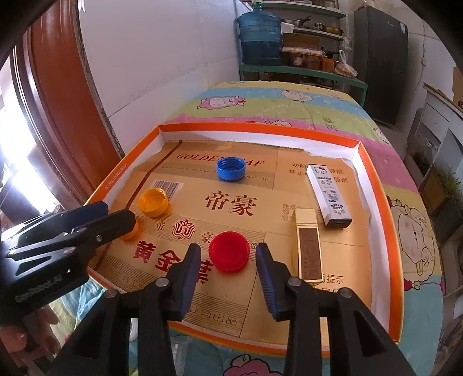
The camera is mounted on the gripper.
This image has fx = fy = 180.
nearer the camera, the shallow orange-rimmed tray or the blue cap at column 231, row 168: The shallow orange-rimmed tray
front-most of the white case, the red cap at column 229, row 255: The red cap
closer one (the cartoon-patterned cloth, the gold box): The gold box
